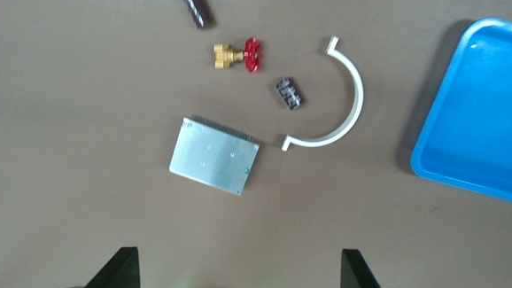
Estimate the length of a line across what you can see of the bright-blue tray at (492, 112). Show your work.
True span ≈ 26.7 cm
Edges: (467, 189), (511, 22)
Span in the image = sqrt((511 - 467)^2 + (189 - 22)^2) = 173 px
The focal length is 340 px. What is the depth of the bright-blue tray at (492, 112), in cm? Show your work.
Distance = focal length * true span / span in the image = 340 * 26.7 / 173 = 52.5 cm
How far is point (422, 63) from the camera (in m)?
0.547
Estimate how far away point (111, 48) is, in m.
0.560
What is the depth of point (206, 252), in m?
0.673
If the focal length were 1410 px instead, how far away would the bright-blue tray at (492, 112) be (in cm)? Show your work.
Distance = focal length * true span / span in the image = 1410 * 26.7 / 173 = 217.6 cm
